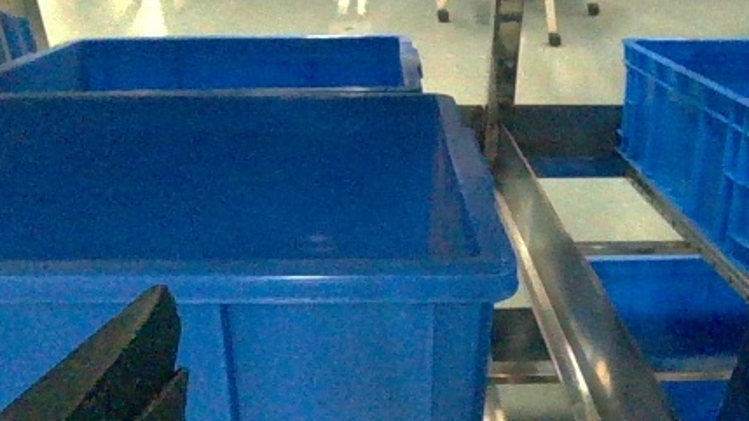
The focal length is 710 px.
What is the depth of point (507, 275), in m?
0.322
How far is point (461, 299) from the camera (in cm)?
32.2
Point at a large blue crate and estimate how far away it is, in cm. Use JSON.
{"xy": [376, 62], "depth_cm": 97.6}
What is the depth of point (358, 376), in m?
0.346
